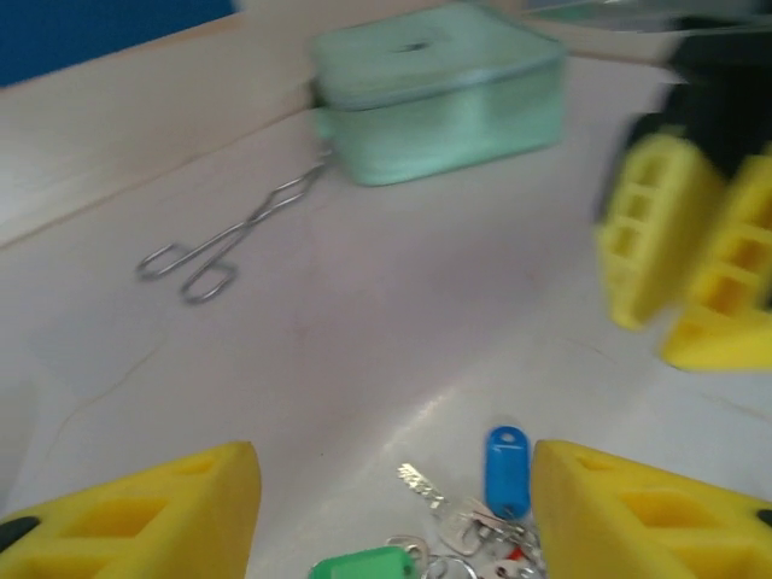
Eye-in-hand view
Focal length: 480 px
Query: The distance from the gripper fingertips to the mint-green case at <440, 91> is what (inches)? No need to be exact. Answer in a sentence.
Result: The Euclidean distance from the gripper fingertips to the mint-green case at <440, 91> is 15 in.
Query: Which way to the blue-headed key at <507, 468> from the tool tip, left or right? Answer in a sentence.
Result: Measured against the claw, the blue-headed key at <507, 468> lies right.
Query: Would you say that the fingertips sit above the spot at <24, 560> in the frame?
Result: Yes.
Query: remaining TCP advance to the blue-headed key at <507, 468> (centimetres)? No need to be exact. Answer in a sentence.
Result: The approach-axis offset between the TCP and the blue-headed key at <507, 468> is 10 cm.
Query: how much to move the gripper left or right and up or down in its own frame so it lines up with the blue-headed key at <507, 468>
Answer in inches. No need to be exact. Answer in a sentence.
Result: Aligning the claw with the blue-headed key at <507, 468> in the gripper frame takes 2 in to the right and 4 in down.
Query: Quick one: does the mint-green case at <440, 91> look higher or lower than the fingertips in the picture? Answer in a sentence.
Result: The mint-green case at <440, 91> is higher in the picture.
